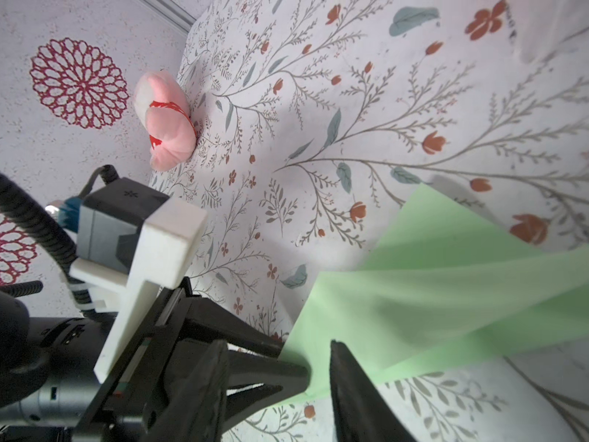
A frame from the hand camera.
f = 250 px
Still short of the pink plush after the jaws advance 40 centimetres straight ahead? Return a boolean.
false
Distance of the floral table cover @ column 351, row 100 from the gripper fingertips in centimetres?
about 16.3 centimetres
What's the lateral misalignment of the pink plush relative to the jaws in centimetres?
14.9 centimetres to the left
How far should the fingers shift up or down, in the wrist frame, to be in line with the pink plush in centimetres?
5.2 centimetres up
